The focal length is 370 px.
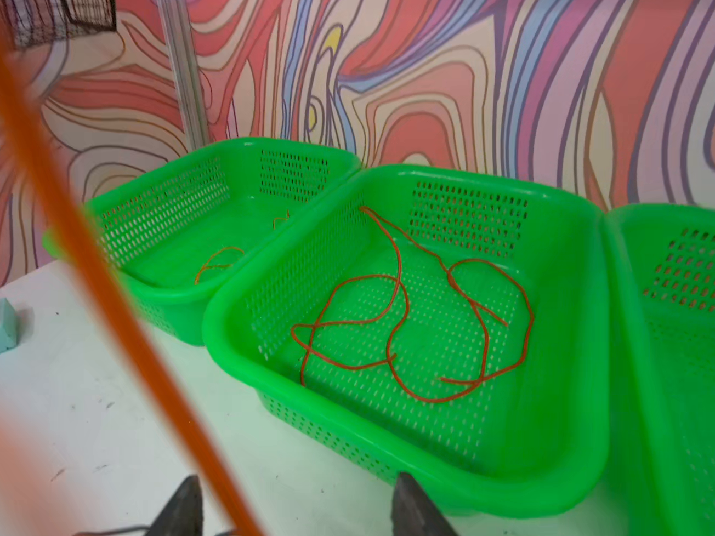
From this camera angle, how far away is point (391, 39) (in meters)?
0.497

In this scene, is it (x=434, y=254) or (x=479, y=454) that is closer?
(x=479, y=454)

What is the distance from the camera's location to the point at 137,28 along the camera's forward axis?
0.573m

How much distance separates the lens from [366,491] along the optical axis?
271 mm

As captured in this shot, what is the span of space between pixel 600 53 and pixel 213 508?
0.522 m

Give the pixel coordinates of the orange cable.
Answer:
[120,298]

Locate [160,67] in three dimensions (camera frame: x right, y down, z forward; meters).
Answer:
(-0.356, -0.339, 0.622)

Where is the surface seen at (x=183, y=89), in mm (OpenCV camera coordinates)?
(-331, -318, 663)

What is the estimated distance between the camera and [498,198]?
47.9 cm

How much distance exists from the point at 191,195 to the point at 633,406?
550 mm

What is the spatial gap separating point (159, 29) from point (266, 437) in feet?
2.176

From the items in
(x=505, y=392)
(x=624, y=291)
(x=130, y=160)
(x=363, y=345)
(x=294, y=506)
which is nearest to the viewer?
(x=294, y=506)

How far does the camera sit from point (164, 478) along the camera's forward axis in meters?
0.262

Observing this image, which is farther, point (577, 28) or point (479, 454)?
point (577, 28)

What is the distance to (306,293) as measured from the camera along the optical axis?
0.393m

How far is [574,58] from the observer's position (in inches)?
16.87

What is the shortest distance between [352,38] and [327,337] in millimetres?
386

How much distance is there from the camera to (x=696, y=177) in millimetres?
428
